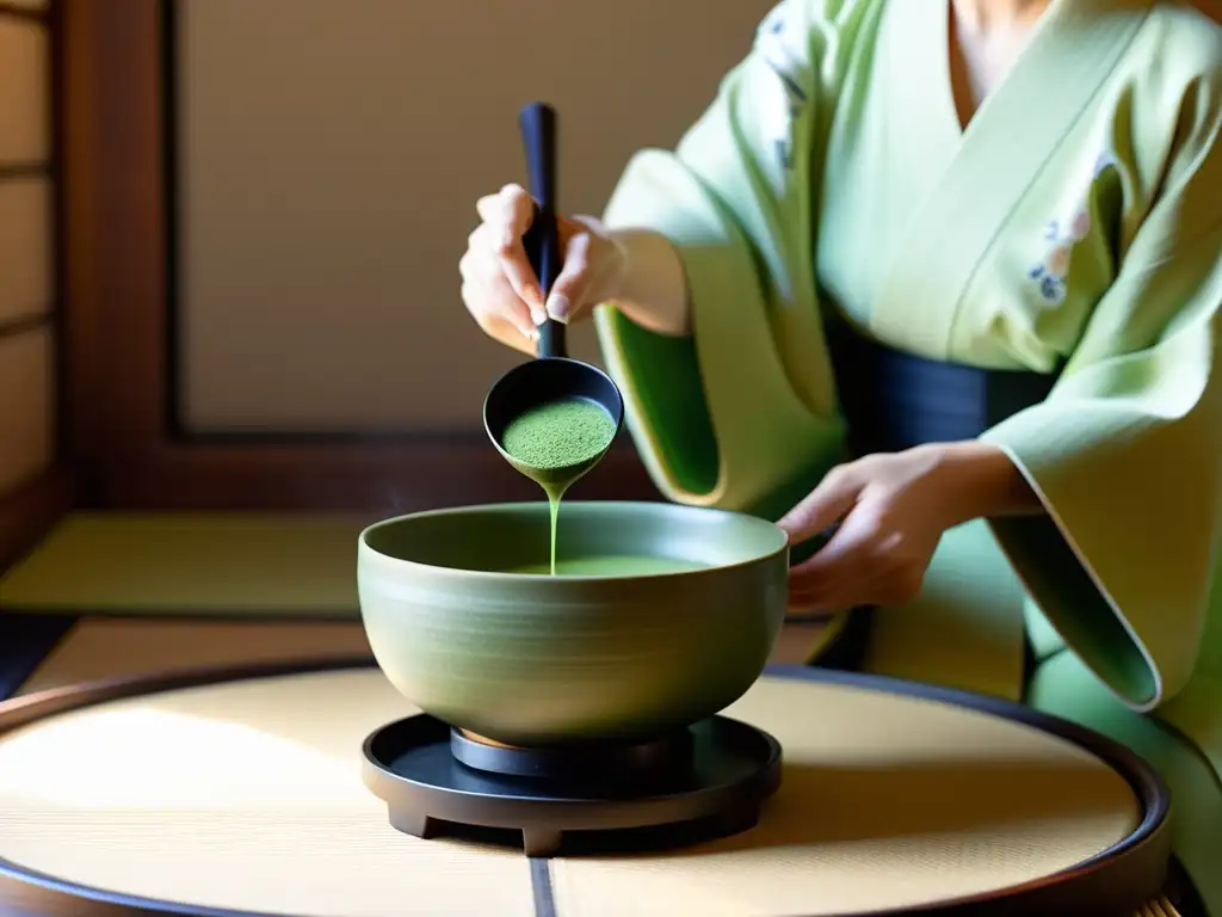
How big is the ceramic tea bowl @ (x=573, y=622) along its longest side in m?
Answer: That's around 0.19 m.
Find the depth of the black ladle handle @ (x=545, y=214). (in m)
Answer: Looks like 1.52 m.
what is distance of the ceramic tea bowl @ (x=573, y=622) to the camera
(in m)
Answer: Roughly 1.20 m.
